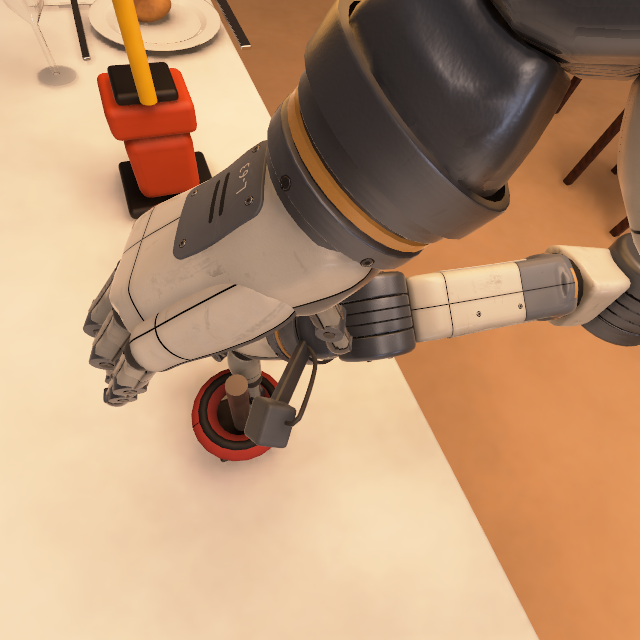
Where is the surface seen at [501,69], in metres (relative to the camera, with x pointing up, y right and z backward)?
(0.044, 0.032, -0.067)

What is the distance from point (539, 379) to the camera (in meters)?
1.414

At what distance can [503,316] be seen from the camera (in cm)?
29.1

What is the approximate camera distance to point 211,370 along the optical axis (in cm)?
49.8

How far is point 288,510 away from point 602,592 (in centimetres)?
122.1

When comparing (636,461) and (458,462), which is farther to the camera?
(636,461)

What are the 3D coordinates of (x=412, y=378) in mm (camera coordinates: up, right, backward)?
(-206, 325, -1346)

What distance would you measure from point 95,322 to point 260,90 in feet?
7.323

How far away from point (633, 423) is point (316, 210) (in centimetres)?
175.5

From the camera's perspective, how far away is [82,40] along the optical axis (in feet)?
2.605

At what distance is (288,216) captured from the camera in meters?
0.107

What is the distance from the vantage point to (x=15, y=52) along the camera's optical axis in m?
0.757

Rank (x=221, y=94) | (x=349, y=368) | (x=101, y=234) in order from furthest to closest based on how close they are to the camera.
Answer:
(x=221, y=94), (x=101, y=234), (x=349, y=368)

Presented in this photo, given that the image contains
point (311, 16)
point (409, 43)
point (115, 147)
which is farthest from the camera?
point (311, 16)

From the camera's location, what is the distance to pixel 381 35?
7.4 centimetres

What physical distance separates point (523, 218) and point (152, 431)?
191.1 cm

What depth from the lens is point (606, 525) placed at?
46.96 inches

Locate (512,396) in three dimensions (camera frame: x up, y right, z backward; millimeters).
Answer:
(-273, 686, -1365)

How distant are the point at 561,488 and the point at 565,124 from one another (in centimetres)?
212.4

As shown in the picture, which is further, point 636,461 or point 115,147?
point 636,461

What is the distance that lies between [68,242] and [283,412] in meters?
0.508

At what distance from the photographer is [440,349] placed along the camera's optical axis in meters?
1.419

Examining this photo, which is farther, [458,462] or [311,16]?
[311,16]
